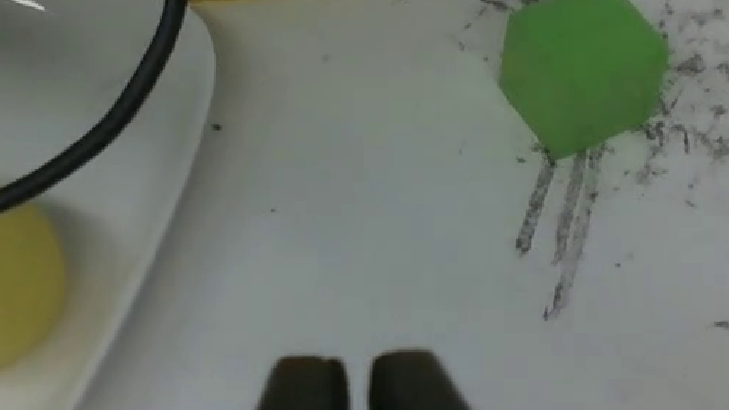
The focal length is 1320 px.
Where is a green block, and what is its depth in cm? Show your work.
Position in the image: (585, 53)
Endpoints: (507, 99), (658, 33)
Apparent size = √((658 - 507)² + (99 - 33)²) = 165 px
Physical size ≈ 5.0 cm
Depth = focal length × physical size / apparent size = 1320 × 5.0 / 165 = 40.0 cm
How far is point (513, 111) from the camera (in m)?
0.413
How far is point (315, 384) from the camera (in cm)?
10.9
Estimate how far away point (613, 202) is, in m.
0.392
